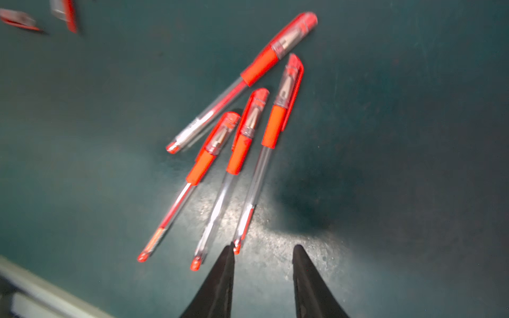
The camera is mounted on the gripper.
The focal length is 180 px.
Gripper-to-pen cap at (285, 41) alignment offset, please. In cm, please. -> right by 1.7 cm / up by 9.9 cm
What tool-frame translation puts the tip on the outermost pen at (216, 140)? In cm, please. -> left by 3.6 cm / up by 3.4 cm / forward by 7.0 cm
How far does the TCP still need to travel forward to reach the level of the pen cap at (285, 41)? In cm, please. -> approximately 9.1 cm
